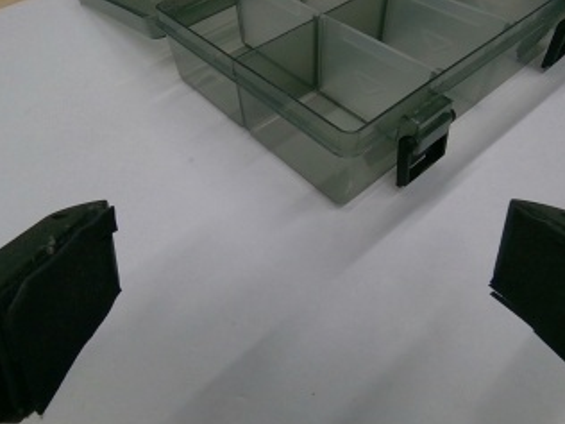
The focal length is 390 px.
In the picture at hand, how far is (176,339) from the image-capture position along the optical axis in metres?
0.133

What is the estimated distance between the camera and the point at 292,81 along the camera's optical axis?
7.38 inches

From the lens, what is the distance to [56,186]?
0.580 ft

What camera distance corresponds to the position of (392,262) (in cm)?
14.6

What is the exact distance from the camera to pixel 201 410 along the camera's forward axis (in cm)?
11.9

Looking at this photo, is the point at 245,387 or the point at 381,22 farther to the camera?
the point at 381,22

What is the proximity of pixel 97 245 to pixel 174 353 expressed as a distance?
2.57 inches

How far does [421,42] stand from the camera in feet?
0.642

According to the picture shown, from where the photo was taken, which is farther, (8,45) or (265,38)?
(8,45)

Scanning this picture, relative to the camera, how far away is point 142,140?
19.2 centimetres

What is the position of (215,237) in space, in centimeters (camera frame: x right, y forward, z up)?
(-2.7, 15.6, -1.0)

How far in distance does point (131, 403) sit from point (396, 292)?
0.313 feet

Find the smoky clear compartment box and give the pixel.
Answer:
(294, 140)

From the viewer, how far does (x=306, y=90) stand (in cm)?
19.9

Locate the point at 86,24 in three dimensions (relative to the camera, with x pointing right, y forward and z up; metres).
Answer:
(-0.134, 0.262, 0.128)

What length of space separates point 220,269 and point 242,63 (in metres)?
0.080

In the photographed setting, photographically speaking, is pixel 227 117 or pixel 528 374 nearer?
pixel 528 374

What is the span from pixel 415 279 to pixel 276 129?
8.2 cm
